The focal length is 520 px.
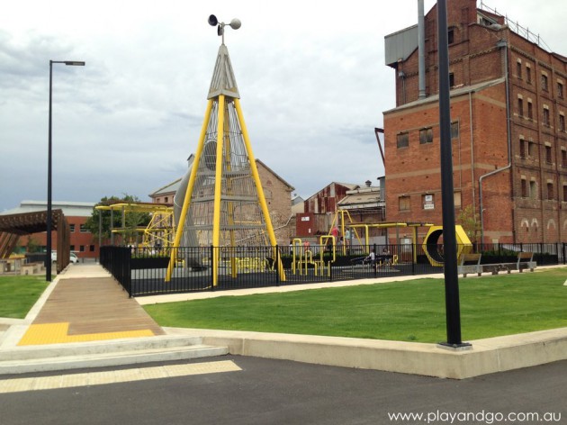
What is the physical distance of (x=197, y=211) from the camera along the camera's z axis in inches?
920

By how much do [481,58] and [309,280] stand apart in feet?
99.6

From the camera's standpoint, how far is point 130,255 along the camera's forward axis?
52.5ft

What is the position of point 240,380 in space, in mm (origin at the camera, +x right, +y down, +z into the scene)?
(-559, 2195, 6789)

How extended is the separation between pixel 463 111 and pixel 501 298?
28966mm

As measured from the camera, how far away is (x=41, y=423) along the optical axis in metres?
5.20

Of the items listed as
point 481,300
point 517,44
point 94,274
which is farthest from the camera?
point 517,44

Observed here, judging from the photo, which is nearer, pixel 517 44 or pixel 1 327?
pixel 1 327

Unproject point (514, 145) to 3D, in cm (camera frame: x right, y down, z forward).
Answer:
(1837, -534, 4131)

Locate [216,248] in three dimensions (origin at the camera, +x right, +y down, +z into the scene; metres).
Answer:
(-2.46, 1.34, 19.08)

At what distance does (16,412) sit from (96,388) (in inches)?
43.7

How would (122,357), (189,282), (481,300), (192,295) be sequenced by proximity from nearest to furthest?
1. (122,357)
2. (481,300)
3. (192,295)
4. (189,282)

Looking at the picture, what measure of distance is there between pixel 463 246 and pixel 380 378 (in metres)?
24.4

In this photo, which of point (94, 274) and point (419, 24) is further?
point (419, 24)

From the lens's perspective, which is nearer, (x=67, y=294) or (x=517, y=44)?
(x=67, y=294)

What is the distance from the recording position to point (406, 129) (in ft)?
145

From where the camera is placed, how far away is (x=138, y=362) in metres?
8.05

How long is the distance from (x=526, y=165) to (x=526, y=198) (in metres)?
2.75

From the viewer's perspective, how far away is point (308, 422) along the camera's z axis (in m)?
5.05

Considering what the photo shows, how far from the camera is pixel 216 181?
20.9m

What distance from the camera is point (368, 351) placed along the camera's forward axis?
7.24m

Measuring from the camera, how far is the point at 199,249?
73.9 ft

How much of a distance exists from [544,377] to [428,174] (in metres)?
36.8
